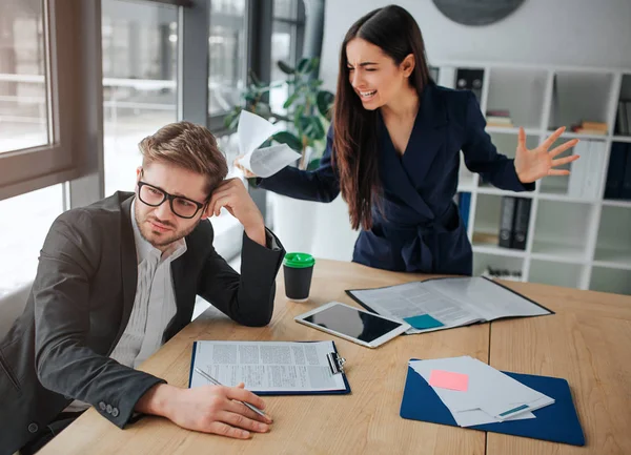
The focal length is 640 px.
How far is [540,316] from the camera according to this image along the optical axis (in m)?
1.72

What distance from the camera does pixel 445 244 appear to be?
2072 millimetres

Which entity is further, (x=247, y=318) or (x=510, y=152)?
(x=510, y=152)

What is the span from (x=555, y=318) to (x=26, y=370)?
132 cm

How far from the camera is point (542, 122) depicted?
3.36 metres

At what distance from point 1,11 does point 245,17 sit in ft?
7.21

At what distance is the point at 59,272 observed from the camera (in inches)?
51.8

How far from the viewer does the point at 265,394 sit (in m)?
1.25

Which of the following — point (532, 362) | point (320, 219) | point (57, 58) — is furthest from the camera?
point (320, 219)

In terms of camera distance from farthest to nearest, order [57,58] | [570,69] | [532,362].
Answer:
[570,69] > [57,58] > [532,362]

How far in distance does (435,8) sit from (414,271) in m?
2.10

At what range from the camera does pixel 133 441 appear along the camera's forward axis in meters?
1.07

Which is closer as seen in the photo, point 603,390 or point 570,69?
point 603,390

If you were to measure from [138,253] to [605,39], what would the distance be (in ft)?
9.69

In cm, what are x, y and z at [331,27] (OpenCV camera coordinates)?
(10, -119, 380)

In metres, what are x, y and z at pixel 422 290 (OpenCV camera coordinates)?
(0.31, 0.18, 1.86)

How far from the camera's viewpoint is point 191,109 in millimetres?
3318

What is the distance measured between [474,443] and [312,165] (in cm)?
250

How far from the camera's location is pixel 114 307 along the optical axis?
1455 millimetres

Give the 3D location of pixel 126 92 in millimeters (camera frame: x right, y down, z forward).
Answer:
(-921, -657, 3111)

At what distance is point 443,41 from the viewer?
362 cm

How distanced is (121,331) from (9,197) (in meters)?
0.69

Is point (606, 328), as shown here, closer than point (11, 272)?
Yes
